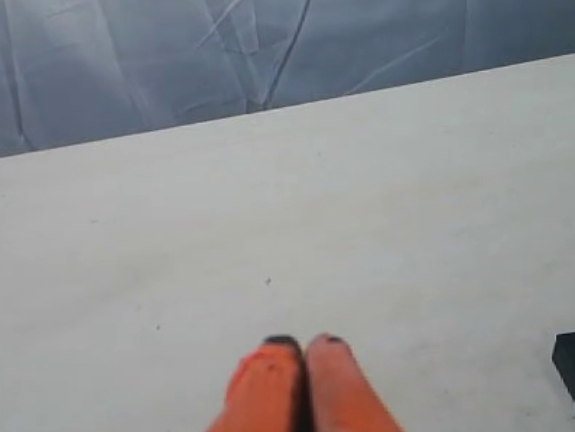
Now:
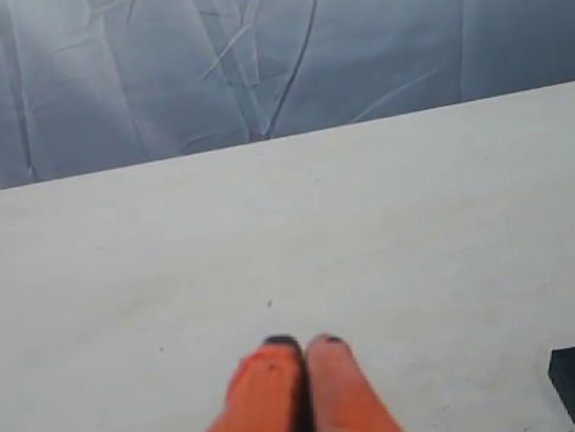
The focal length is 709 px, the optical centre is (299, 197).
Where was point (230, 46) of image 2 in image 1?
[228, 12]
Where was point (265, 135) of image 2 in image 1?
[263, 104]
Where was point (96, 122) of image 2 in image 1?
[89, 89]
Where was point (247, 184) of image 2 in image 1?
[245, 157]
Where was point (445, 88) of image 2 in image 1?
[448, 58]
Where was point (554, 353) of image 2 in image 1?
[558, 337]
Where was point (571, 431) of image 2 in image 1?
[574, 417]
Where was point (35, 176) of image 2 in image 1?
[27, 144]
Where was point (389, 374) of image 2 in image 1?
[390, 357]
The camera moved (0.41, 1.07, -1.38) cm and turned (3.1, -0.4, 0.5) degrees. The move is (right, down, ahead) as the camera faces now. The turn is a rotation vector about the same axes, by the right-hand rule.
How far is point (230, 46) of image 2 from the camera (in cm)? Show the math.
Match in image 1: (228, 12)
Lens distortion: small
Without the rotation = (228, 12) rotated by (-3.1, 0.4, -0.5) degrees = (232, 53)
Shift in y = 53 - 46 = 7 px, too small to triangulate
Depth by eye ≈ 80.9 cm
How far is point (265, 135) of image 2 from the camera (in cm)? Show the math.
Match in image 1: (263, 104)
Lens distortion: small
Without the rotation = (263, 104) rotated by (-3.1, 0.4, -0.5) degrees = (268, 143)
Shift in y = 143 - 135 = 8 px, too small to triangulate
Depth by eye ≈ 88.0 cm
